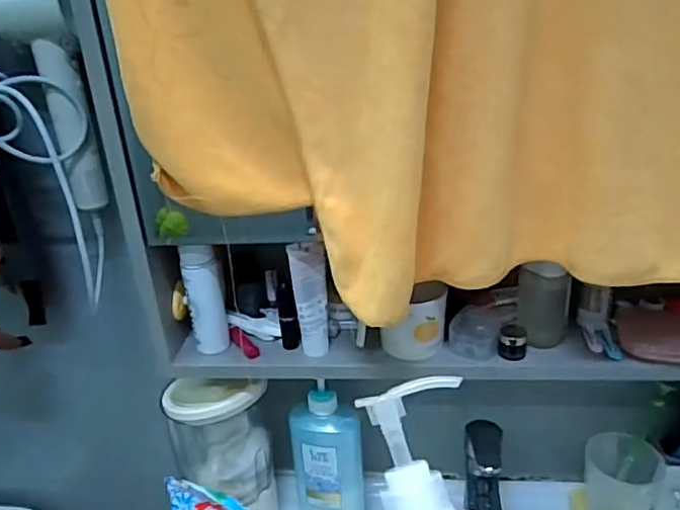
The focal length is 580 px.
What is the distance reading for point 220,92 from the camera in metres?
0.498

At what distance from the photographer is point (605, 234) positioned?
50.7 cm

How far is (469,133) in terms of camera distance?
482 millimetres

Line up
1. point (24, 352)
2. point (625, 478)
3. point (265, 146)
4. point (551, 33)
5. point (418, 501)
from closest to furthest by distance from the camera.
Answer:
point (418, 501), point (551, 33), point (265, 146), point (625, 478), point (24, 352)

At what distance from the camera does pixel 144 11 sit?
0.474 metres

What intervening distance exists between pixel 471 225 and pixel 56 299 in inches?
22.11

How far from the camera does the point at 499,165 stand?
48.1cm

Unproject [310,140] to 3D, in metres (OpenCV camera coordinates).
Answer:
(-0.026, -0.101, 0.508)

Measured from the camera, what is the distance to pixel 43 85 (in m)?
0.588

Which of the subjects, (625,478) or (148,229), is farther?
(625,478)

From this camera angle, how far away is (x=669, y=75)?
0.462 meters

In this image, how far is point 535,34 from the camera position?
0.453 meters

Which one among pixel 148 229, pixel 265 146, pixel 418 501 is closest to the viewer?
pixel 418 501

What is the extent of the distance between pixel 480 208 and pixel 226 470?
1.560 ft

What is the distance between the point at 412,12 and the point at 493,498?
0.534 m

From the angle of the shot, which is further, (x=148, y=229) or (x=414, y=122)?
(x=148, y=229)

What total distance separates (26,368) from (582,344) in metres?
0.767

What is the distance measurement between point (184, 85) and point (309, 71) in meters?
0.108

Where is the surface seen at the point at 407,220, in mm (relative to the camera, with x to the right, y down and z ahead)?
(56, -29, 491)

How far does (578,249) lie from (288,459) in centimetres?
45.9

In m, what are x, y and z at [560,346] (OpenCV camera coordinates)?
(0.237, 0.099, 0.633)

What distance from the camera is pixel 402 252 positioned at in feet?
1.630

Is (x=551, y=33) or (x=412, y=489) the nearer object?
(x=412, y=489)
